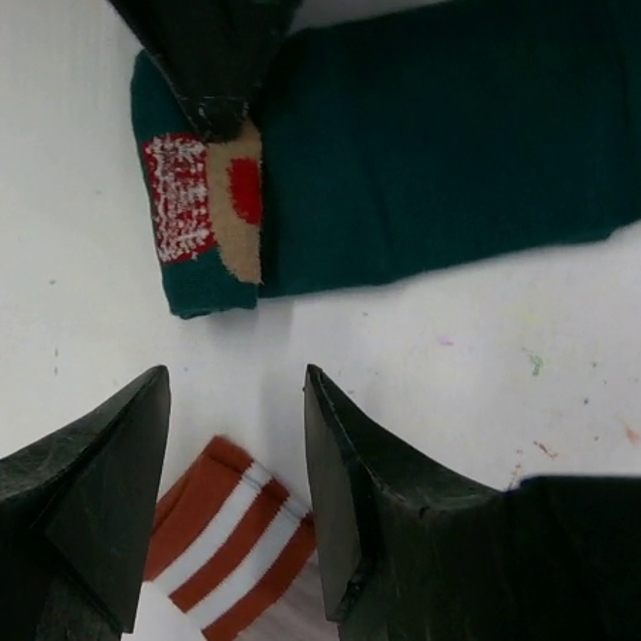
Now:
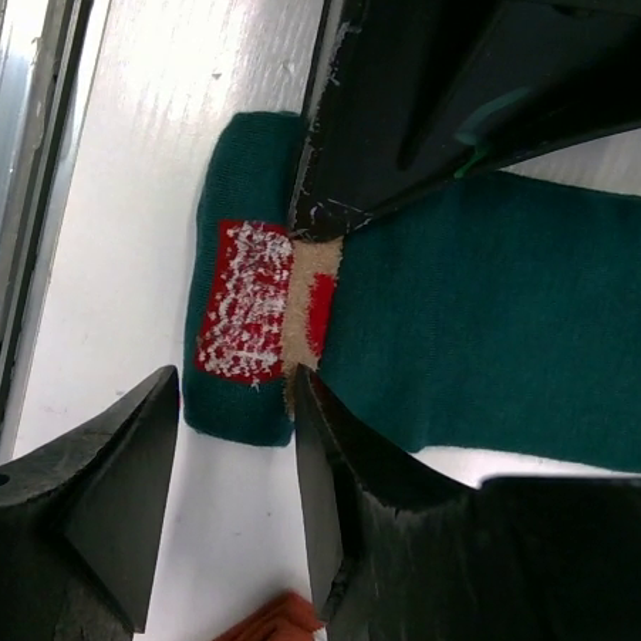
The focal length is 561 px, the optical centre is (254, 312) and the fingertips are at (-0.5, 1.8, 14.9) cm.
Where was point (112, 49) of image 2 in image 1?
[3, 8]
